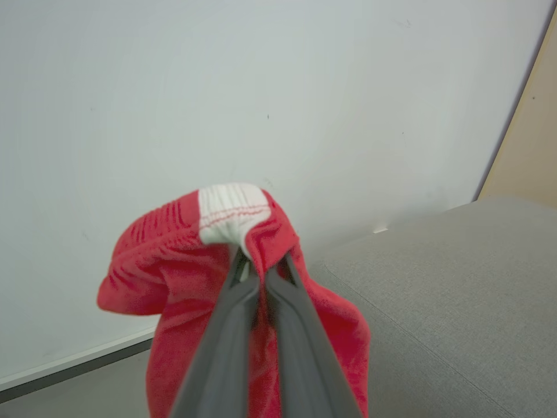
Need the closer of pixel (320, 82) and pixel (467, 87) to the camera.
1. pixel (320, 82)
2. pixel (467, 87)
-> 1
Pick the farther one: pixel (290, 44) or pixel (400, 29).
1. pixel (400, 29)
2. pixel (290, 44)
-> 1
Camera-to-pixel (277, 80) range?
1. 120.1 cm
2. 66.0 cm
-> 2
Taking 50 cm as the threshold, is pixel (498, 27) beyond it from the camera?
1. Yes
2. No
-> 1
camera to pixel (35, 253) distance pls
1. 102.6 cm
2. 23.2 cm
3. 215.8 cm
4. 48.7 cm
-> 4
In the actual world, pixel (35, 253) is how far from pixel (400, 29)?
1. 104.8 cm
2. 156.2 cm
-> 1
